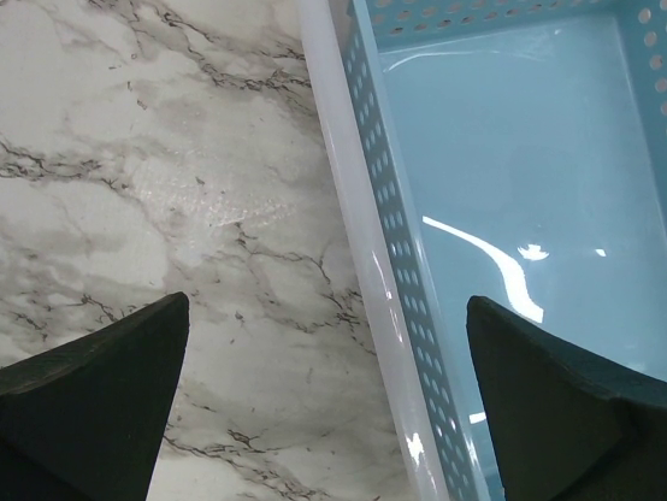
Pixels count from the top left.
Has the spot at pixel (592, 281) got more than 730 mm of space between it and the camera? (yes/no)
no
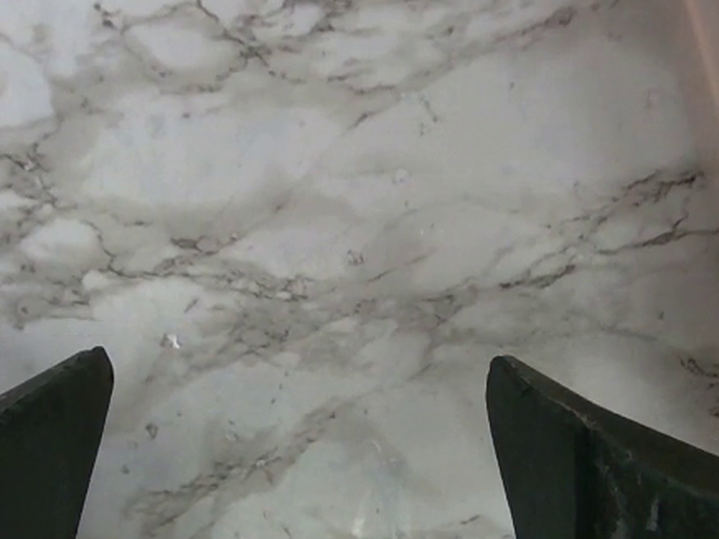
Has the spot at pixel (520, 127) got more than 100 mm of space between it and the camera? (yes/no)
yes
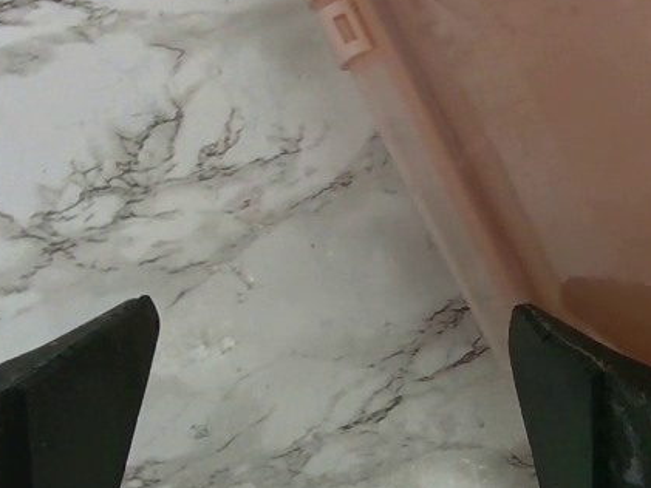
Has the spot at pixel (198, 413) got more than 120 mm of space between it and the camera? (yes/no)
yes
